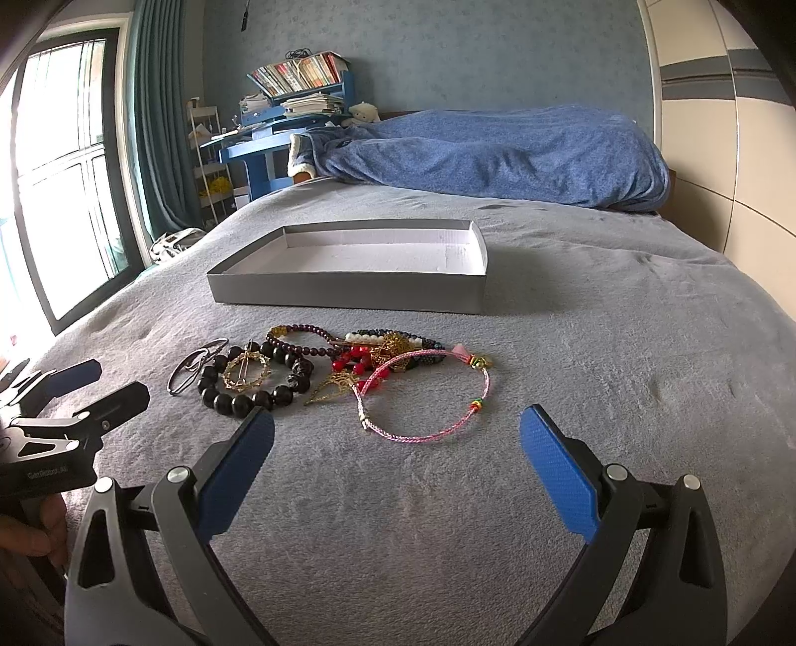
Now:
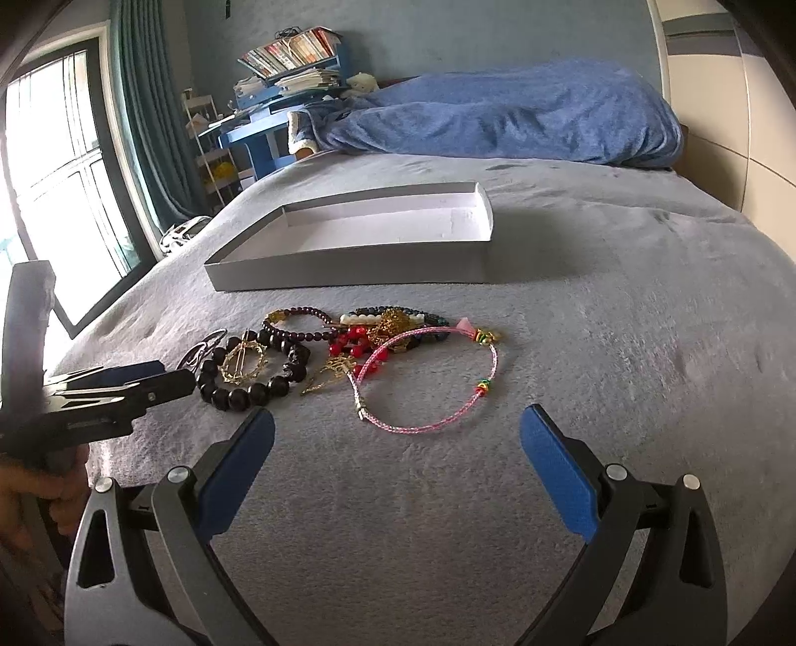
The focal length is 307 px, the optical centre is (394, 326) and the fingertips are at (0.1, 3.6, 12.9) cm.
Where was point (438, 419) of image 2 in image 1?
[437, 431]
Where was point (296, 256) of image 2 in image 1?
[299, 275]
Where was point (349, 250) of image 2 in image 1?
[350, 275]
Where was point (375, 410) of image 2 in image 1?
[378, 421]
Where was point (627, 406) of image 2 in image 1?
[606, 424]
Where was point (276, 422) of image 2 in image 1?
[279, 425]
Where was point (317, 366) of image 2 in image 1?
[321, 379]
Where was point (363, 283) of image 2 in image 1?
[363, 307]
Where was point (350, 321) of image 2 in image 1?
[354, 340]
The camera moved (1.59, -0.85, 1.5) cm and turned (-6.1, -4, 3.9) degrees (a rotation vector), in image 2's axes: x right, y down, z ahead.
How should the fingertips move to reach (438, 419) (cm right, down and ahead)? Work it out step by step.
Same point in image 1: (437, 431)
Lens distortion: small
With the camera's turn undone = (437, 431) rotated by (6.1, 4, -3.9) degrees = (463, 393)
Disparity in y = 393 - 419 = -26 px
Pixels from centre = 393 - 326 = 67 px
Depth = (focal length × move down - pixels from centre × move ahead) / disparity = (307 × (-0.85) - 67 × 1.5) / (-26) = (-260.95 - 100.5) / (-26) = -361.45 / (-26) = 13.9 cm
Right of the camera ≈ 2.1 cm
Down from the camera ≈ 4.4 cm
From the fingertips = (right, down, depth) - fingertips = (2.1, 4.4, 13.9) - (0.1, 3.6, 12.9) = (2.0, 0.8, 1.0) cm
Between the fingers? maybe
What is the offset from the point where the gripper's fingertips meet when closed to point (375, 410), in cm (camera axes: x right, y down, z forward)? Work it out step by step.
Same point in image 1: (378, 421)
Lens distortion: small
With the camera's turn undone = (378, 421) rotated by (6.1, 4, -3.9) degrees = (405, 386)
Disparity in x = 405 - 375 = 30 px
Pixels from centre = 405 - 394 = 11 px
Depth = (focal length × move right - pixels from centre × move ahead) / disparity = (307 × 1.59 - 11 × 1.5) / 30 = (488.13 - 16.5) / 30 = 471.63 / 30 = 15.7 cm
Right of the camera ≈ -1.0 cm
Down from the camera ≈ 4.5 cm
From the fingertips = (right, down, depth) - fingertips = (-1.0, 4.5, 15.7) - (0.1, 3.6, 12.9) = (-1.1, 0.9, 2.8) cm
Between the fingers? no
